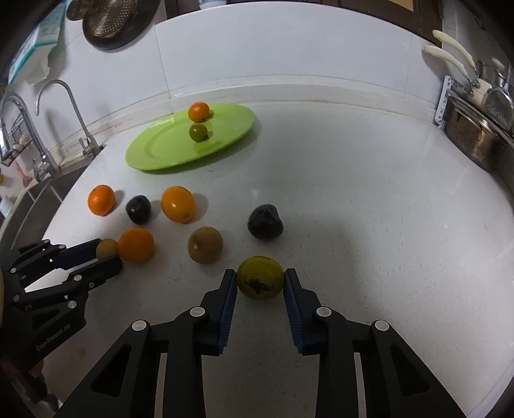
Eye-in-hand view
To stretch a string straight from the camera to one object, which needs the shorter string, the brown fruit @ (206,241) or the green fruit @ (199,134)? The brown fruit.
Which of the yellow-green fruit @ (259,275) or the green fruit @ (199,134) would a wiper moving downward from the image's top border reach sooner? The green fruit.
